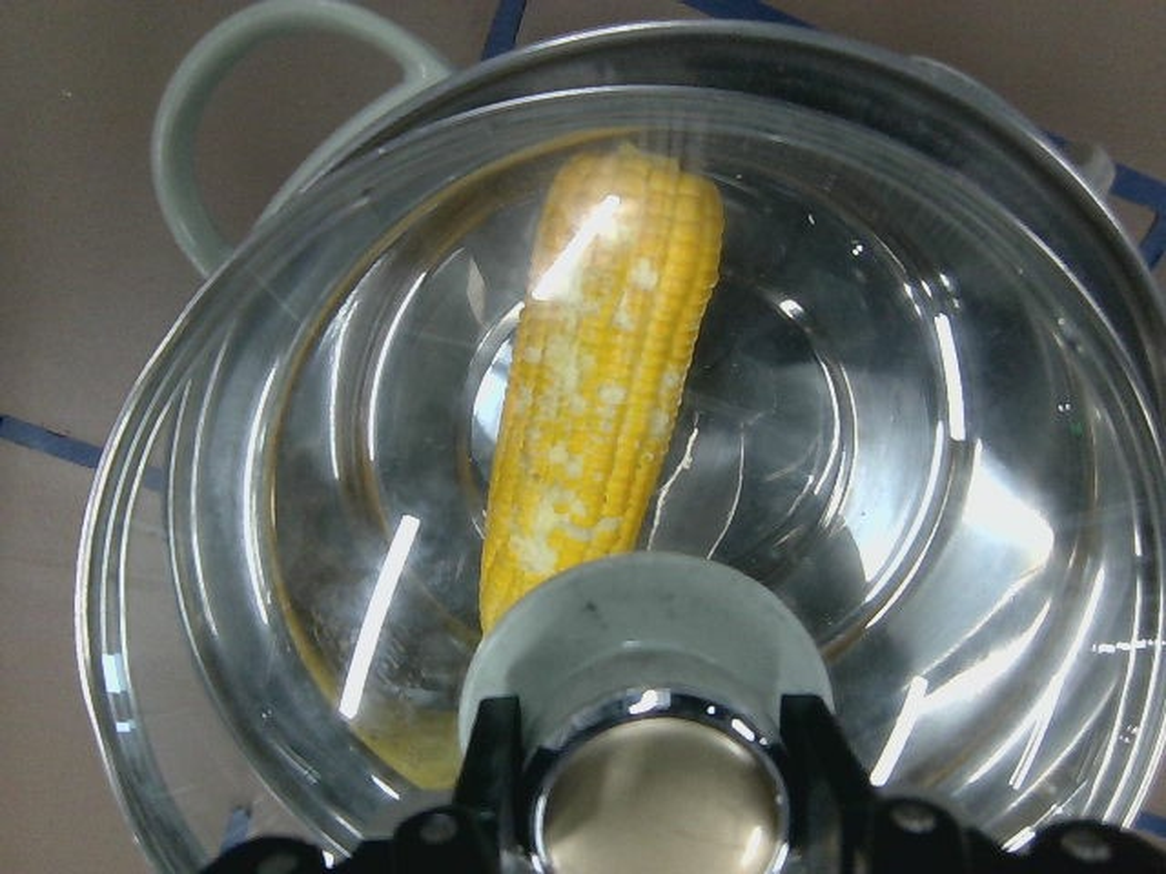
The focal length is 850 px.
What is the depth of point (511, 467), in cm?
24.5
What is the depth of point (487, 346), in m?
0.278
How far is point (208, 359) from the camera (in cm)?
18.7
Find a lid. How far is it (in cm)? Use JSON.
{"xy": [917, 447], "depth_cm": 27.3}
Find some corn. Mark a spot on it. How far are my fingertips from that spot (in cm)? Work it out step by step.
Where the fingertips would meet: pixel (649, 742), depth ≈ 16.0 cm
Corn: pixel (625, 259), depth ≈ 21.8 cm
Forward = object depth - fingertip depth = 21.8 - 16.0 = 5.8 cm
Right of the fingertips ≈ -0.2 cm
Down from the fingertips ≈ -10.3 cm
Total distance = √(forward² + right² + down²) = √(5.8² + (-0.2)² + (-10.3)²) = 11.8 cm
